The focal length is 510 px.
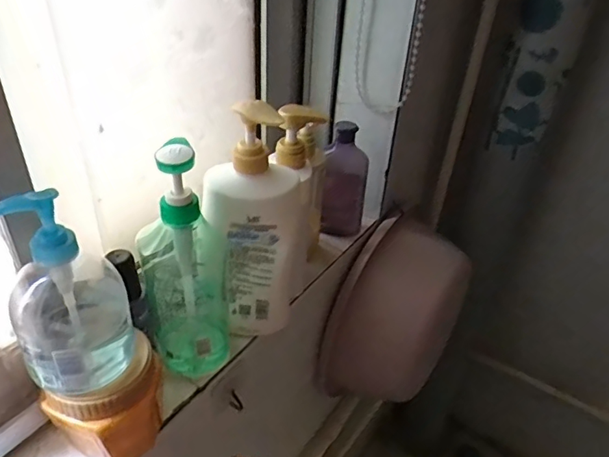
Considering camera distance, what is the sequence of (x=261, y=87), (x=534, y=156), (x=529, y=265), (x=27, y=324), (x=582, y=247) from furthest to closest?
(x=529, y=265) → (x=582, y=247) → (x=534, y=156) → (x=261, y=87) → (x=27, y=324)

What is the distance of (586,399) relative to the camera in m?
1.323

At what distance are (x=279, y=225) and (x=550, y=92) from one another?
0.543 m

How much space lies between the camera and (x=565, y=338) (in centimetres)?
127.7

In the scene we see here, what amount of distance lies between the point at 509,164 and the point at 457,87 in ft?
0.656

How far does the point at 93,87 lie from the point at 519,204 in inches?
35.70

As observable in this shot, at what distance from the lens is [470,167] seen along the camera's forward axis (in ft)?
3.478

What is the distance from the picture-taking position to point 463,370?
1.399 meters

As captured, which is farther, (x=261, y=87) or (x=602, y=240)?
(x=602, y=240)

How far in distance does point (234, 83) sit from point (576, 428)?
1214 mm

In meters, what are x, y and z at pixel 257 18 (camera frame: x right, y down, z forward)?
(-0.053, -0.237, 0.580)

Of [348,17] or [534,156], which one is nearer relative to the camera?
[348,17]

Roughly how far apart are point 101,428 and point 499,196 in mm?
933

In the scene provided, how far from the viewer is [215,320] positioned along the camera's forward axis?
0.576m

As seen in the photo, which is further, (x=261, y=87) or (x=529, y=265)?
(x=529, y=265)

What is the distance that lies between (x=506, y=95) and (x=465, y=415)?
1.036m

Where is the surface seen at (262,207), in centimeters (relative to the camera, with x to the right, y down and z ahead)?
(-4.1, -2.1, 50.4)

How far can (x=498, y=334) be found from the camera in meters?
1.371

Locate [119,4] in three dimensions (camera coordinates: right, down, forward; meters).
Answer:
(-0.158, -0.192, 0.438)

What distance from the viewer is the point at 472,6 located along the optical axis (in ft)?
2.493

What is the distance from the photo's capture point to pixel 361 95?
733 millimetres

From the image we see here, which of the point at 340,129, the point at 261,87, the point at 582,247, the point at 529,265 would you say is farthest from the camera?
the point at 529,265

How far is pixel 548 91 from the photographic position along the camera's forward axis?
80.8 cm
